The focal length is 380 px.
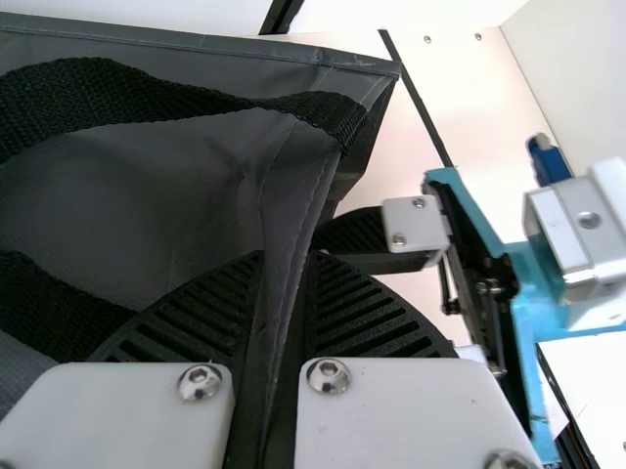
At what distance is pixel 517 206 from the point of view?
0.587 m

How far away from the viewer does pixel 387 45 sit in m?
0.554

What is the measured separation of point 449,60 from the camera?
61.3 centimetres

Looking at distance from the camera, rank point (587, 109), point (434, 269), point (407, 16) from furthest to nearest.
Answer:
point (587, 109) → point (407, 16) → point (434, 269)

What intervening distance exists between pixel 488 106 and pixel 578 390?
44.7 cm

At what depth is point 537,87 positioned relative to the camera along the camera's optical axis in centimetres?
69.5

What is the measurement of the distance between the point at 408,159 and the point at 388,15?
211 millimetres

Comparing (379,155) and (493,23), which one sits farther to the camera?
(493,23)

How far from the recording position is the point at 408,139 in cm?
51.8

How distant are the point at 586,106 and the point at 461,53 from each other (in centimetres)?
23.1

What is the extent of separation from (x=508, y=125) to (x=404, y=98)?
0.223 m

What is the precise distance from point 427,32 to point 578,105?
293mm

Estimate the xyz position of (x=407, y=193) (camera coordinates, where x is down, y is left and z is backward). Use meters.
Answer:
(-0.044, -0.121, -0.489)

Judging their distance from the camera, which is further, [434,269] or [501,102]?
[501,102]

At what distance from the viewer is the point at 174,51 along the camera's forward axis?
259mm

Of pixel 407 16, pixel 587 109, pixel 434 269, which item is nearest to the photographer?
pixel 434 269

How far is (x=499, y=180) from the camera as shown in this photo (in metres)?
0.584

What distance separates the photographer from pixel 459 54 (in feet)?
2.069

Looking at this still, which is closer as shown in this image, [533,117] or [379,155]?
[379,155]

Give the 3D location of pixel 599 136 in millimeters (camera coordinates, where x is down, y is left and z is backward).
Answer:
(-156, -481, -635)

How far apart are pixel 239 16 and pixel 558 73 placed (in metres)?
0.567

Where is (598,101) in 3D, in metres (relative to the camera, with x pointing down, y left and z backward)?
(-0.210, -0.469, -0.621)

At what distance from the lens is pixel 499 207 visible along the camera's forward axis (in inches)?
22.25
